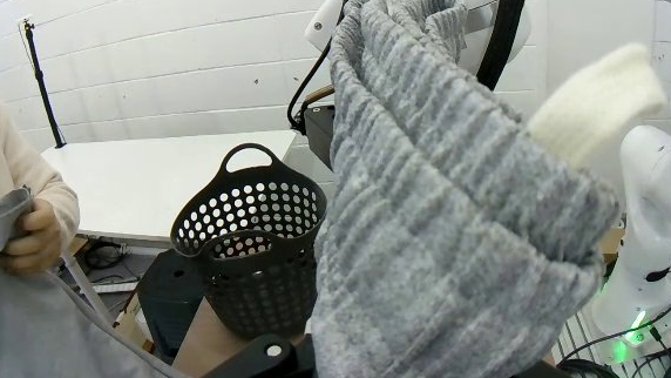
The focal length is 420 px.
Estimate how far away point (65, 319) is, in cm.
45.0
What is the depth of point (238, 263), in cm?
54.4
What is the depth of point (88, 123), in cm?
190.9
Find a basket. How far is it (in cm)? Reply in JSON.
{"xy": [248, 229], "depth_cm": 78.1}
